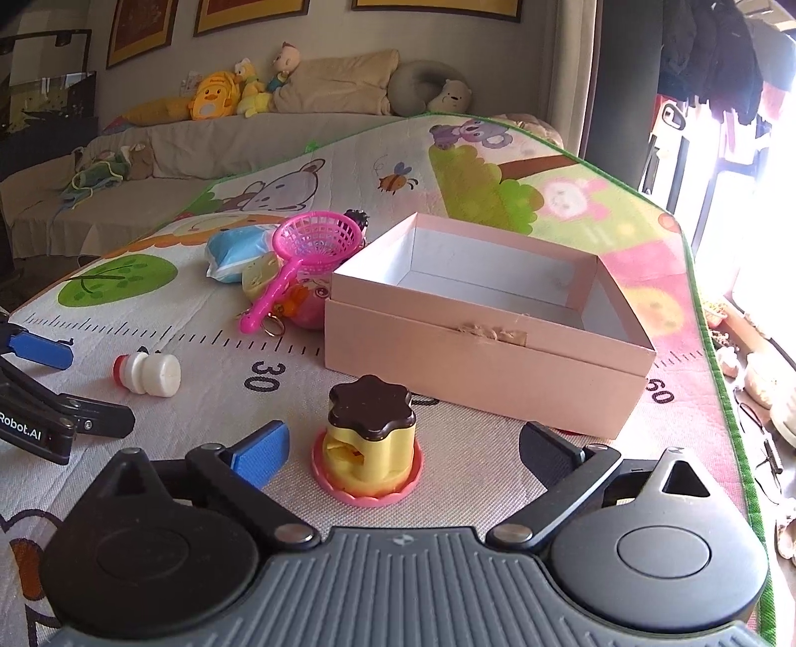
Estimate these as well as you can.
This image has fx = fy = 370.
Is the brown lid at <368, 405> less wide than 0.07 m? Return a boolean.
true
What is the camera-frame offset (left/right, up/down, forward/back) of the pink box at <482, 317> relative to the brown lid at <368, 405>? I need it in m.
right by 0.056, up by 0.037 and forward by 0.050
